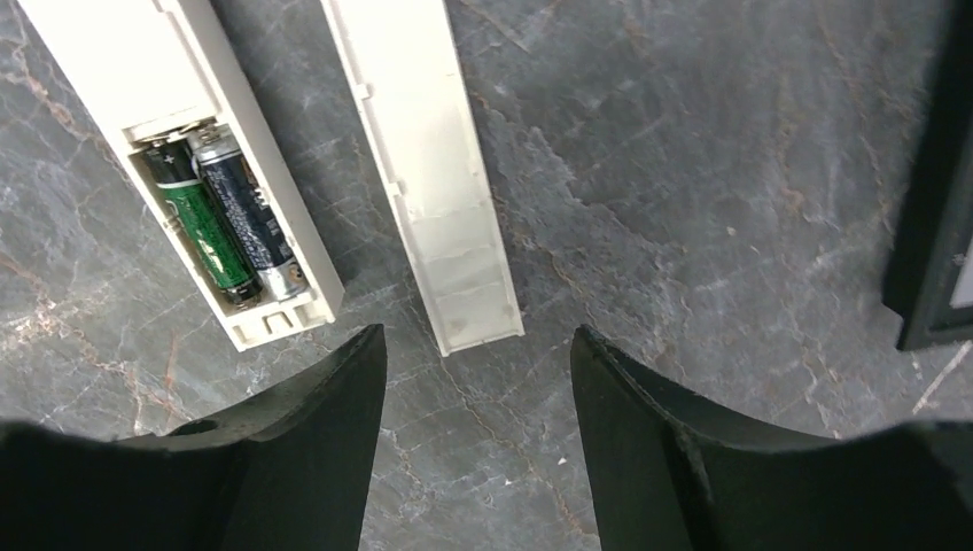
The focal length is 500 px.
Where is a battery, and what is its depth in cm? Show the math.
Pixel: (166, 157)
Edge pixels: (158, 140), (250, 305)
Apparent span = √((250 − 158)² + (305 − 140)²) = 189 px
Actual span ≈ 4.4 cm
Distance = focal length × actual span / apparent span = 500 × 4.4 / 189 = 11.6 cm
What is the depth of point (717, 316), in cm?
17.9
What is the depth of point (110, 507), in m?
0.043
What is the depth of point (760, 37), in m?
0.139
